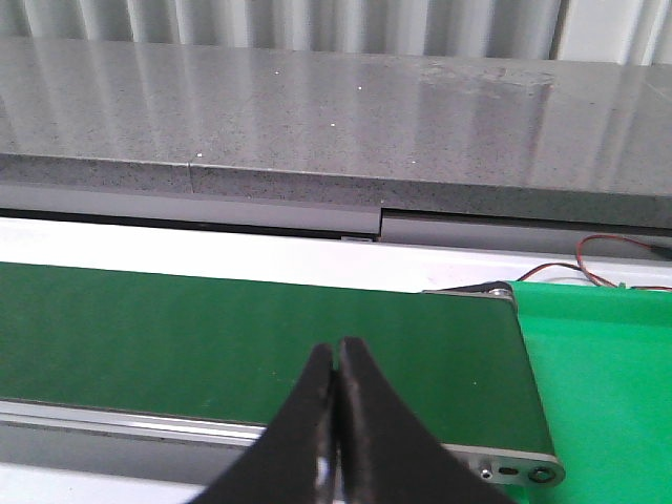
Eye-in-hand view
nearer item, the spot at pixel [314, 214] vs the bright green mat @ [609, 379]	the bright green mat @ [609, 379]
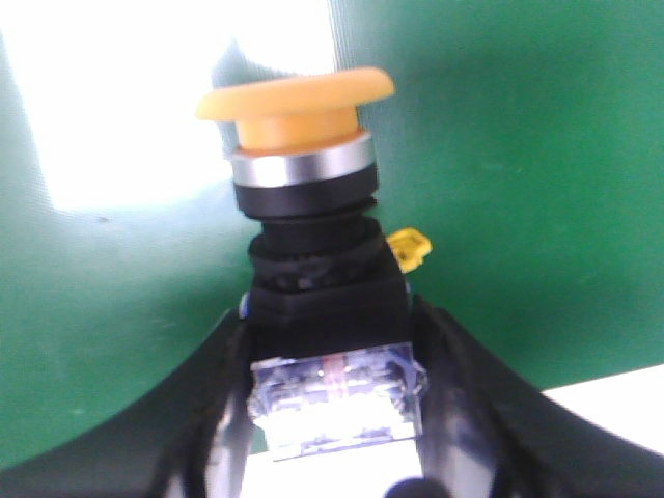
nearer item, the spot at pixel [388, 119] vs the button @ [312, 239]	the button @ [312, 239]
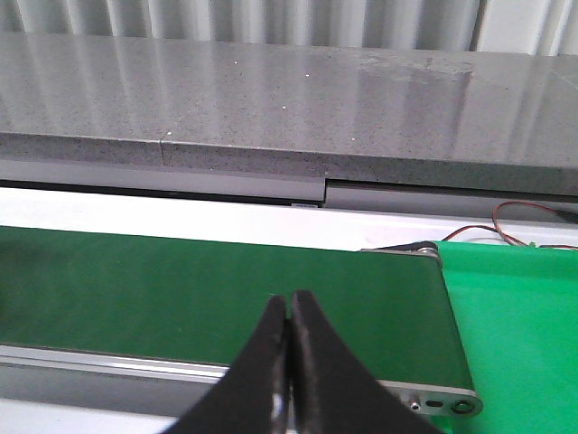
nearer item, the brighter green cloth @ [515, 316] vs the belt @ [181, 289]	the belt
